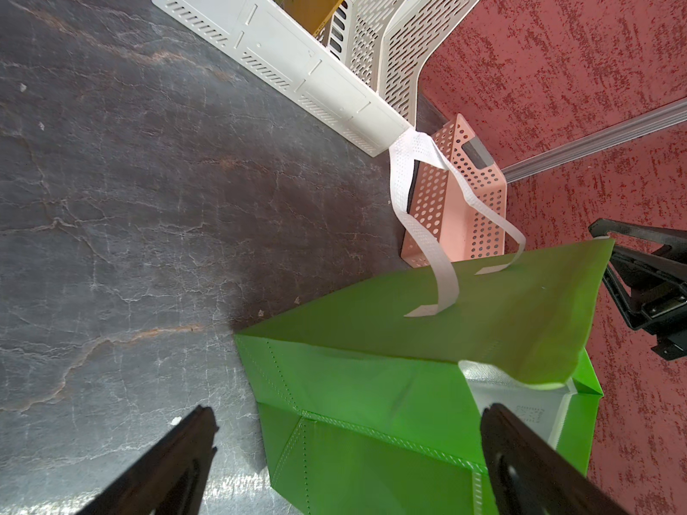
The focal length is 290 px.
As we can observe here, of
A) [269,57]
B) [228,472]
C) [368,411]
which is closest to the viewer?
[368,411]

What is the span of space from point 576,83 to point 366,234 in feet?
1.873

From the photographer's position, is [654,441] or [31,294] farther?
[654,441]

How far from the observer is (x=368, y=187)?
18.49 inches

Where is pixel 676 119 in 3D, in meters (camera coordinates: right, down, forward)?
(0.726, -0.281, 0.614)

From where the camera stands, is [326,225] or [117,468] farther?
[326,225]

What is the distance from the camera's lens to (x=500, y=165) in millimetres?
863

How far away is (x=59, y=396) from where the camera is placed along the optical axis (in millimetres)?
216

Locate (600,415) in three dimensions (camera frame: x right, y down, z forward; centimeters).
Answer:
(54.0, 31.0, 59.7)

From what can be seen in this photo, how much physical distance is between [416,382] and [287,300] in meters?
0.231

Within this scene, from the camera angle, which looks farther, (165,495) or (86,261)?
(86,261)

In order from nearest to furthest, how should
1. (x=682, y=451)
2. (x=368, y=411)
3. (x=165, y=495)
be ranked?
(x=165, y=495), (x=368, y=411), (x=682, y=451)

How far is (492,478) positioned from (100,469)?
282 millimetres

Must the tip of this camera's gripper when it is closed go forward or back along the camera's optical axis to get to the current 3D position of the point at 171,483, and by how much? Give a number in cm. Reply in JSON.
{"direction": "back", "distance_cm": 2.1}

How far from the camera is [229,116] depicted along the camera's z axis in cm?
33.4

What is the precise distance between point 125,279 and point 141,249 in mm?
28

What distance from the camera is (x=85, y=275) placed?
0.235 metres

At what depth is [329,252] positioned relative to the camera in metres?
0.398

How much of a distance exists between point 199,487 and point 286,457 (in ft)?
0.644

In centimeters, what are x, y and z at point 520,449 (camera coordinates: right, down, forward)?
(4.6, 4.6, 7.4)

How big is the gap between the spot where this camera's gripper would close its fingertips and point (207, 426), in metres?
0.045

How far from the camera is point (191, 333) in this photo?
27.7 centimetres

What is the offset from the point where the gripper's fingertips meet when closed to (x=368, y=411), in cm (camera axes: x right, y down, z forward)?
(1.3, 3.6, 7.6)

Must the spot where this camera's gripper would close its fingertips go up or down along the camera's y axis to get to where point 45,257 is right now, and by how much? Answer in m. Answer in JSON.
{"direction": "up", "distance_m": 0.050}

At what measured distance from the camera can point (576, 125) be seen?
2.275 feet

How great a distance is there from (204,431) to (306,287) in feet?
0.908

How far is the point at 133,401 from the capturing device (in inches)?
9.56
